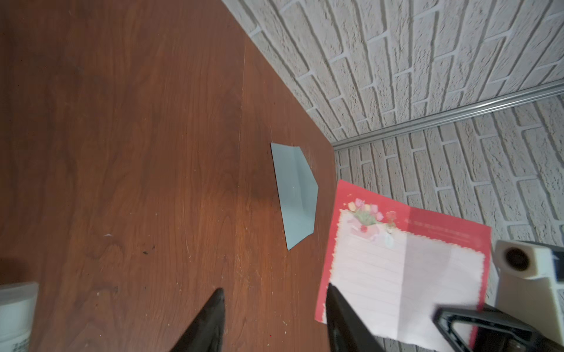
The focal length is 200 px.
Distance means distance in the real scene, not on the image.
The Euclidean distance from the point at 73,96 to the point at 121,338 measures 8 inches.
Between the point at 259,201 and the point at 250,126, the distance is 5 inches.
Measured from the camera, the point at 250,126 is 15 inches away.
